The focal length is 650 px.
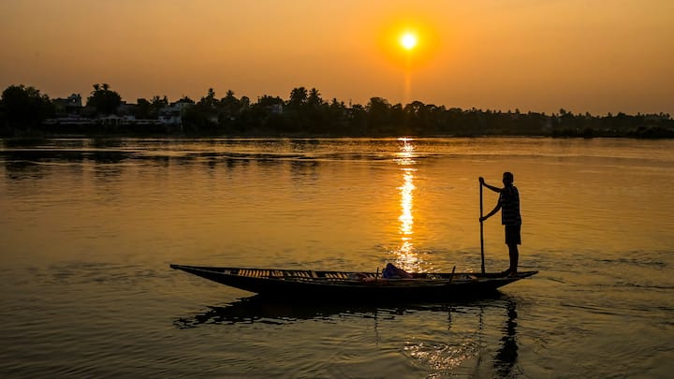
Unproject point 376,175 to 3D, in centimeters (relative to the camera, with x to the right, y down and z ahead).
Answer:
(314, -111, 5153)

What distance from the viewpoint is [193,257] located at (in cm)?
1916

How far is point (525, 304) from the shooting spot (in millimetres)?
14406

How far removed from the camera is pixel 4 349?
1127 centimetres

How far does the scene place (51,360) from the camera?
10852 mm

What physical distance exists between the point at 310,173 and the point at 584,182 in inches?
792

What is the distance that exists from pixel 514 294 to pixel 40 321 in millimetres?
10246

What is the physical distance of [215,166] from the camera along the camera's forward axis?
57969mm

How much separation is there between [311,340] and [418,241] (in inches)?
419

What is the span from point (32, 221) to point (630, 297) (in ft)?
70.0

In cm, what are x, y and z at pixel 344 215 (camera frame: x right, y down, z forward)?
(30, 111, 2772)

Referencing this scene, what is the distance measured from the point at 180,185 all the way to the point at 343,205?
13.0 metres

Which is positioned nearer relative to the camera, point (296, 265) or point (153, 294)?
point (153, 294)

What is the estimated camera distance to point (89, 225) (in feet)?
80.7

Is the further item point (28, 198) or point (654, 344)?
point (28, 198)

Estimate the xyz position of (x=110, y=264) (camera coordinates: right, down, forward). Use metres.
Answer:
(-6.18, 2.05, 17.86)

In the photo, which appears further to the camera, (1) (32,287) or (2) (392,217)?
(2) (392,217)

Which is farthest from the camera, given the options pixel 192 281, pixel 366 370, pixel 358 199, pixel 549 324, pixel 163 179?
pixel 163 179

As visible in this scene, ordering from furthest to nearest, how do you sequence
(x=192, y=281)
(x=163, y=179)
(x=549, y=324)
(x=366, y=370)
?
(x=163, y=179) > (x=192, y=281) > (x=549, y=324) > (x=366, y=370)

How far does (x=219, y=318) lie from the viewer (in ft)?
43.4

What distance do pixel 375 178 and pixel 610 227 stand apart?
25.0 metres

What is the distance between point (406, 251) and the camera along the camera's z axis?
66.7 feet

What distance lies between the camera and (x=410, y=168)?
60.6 metres
